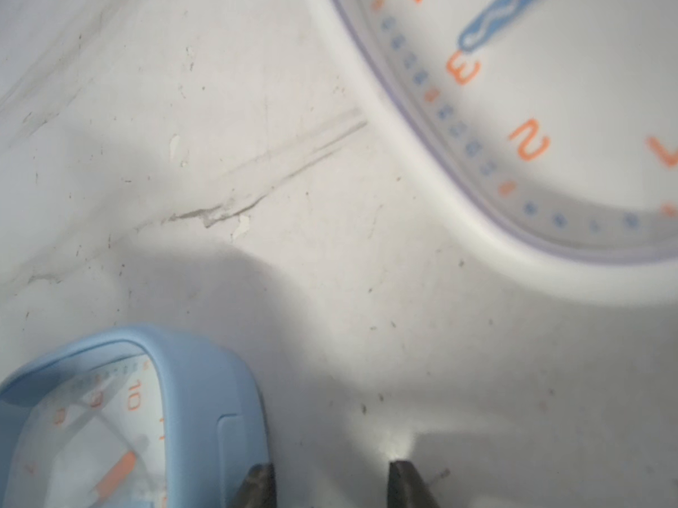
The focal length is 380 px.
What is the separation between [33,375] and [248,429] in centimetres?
8.1

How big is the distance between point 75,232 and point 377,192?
0.182 m

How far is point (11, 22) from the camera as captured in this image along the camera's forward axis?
0.947 feet

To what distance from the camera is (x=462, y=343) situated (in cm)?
9.2

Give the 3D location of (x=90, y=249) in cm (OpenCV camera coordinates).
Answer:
(-12.9, -0.2, 19.2)

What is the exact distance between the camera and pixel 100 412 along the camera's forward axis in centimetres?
12.3

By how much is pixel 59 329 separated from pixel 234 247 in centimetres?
14.5

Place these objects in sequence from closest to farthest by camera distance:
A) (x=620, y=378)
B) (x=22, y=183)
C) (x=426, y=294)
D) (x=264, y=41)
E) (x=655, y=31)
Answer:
1. (x=655, y=31)
2. (x=620, y=378)
3. (x=426, y=294)
4. (x=264, y=41)
5. (x=22, y=183)

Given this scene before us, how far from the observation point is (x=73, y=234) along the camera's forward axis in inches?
8.05

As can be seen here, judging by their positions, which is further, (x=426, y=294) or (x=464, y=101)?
(x=426, y=294)

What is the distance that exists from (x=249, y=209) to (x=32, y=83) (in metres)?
0.233

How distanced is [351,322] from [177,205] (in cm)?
9.2

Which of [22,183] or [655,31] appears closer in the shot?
[655,31]

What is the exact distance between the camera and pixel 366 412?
0.341ft

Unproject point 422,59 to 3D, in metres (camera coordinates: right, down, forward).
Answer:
(0.014, -0.030, 0.065)

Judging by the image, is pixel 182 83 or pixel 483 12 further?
pixel 182 83

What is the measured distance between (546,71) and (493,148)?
0.042 feet

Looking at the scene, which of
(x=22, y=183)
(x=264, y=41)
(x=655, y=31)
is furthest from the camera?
(x=22, y=183)

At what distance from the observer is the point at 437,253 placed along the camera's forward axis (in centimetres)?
9.7

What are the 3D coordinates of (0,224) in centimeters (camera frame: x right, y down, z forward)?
(-24.8, -1.9, 27.1)

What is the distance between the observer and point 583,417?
0.078 meters

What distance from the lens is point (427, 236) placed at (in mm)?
98

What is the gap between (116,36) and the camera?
192 millimetres
